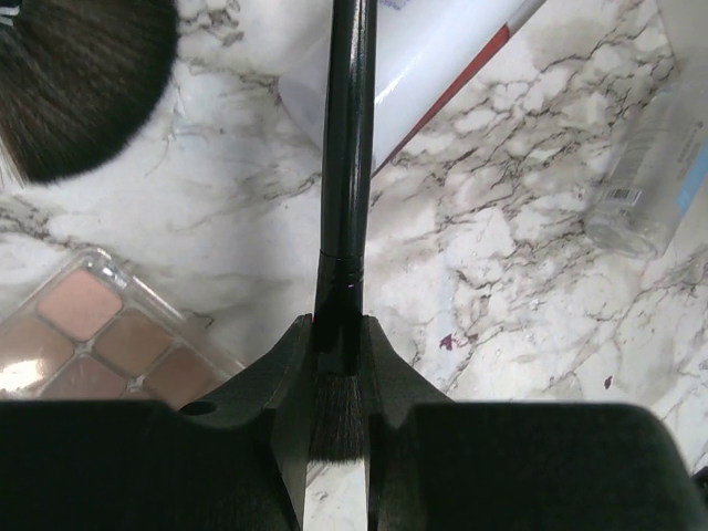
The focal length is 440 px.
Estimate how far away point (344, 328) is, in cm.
14.0
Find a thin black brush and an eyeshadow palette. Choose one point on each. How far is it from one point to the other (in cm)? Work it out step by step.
Thin black brush: at (335, 329), depth ≈ 14.0 cm
Eyeshadow palette: at (94, 336), depth ≈ 14.7 cm
Offset in the image plane ≈ 8.3 cm
Depth offset = 14.7 - 14.0 = 0.7 cm
Straight-line distance = sqrt(offset in the image plane^2 + depth offset^2) = sqrt(8.3^2 + 0.7^2) = 8.3 cm
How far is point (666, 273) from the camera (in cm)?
30.3
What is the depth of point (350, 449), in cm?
14.4
